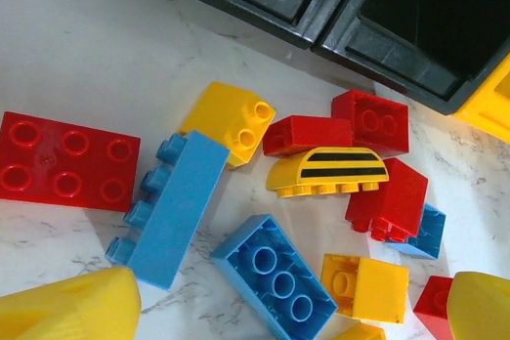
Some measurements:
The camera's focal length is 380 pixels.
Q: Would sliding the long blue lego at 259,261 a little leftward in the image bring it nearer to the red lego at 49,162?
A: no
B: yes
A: B
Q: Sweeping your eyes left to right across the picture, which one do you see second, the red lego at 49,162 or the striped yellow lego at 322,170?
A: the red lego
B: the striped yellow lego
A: B
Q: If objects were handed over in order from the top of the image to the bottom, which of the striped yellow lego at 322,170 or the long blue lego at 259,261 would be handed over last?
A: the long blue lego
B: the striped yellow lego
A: A
